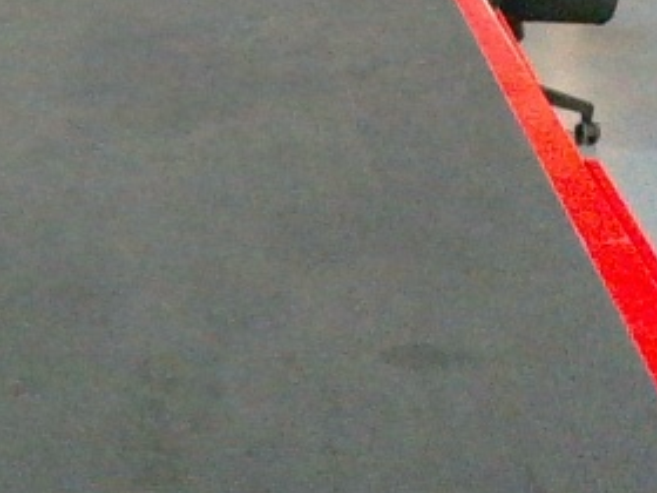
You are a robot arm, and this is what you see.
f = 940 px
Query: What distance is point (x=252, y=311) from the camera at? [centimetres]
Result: 46.6 centimetres
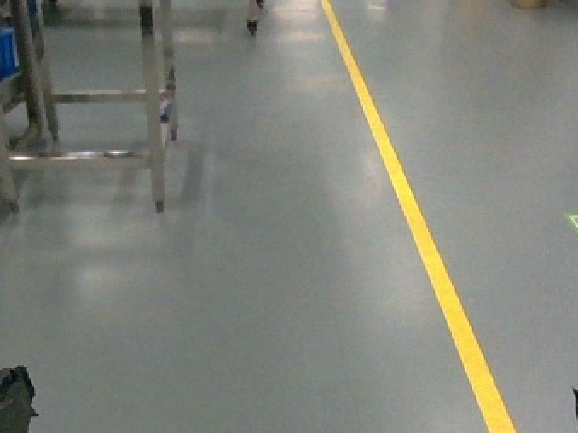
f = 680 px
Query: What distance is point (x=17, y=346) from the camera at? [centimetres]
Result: 157.5 centimetres
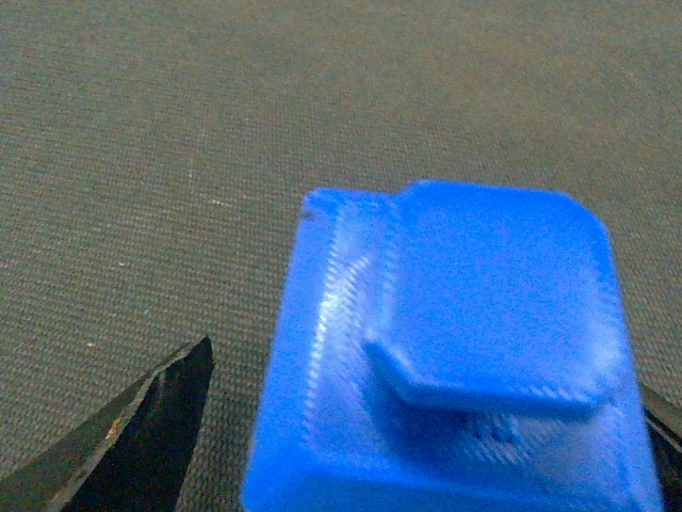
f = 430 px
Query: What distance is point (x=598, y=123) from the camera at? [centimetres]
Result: 17.3 centimetres
